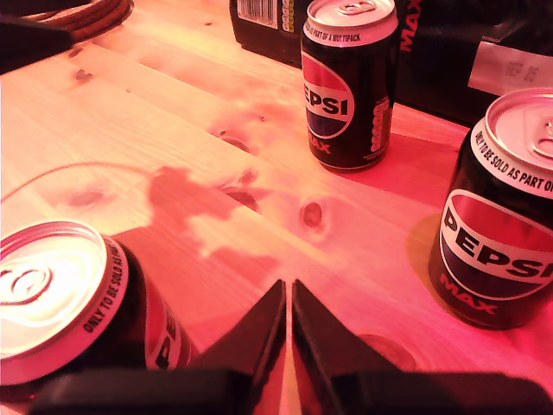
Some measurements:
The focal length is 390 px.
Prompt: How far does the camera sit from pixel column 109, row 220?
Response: 307mm.

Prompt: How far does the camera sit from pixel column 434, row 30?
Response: 304mm.

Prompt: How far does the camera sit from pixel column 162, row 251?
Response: 281mm.

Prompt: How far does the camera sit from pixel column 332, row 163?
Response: 309mm.

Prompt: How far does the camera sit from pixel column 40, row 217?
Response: 318mm.

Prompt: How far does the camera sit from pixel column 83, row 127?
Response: 400mm.

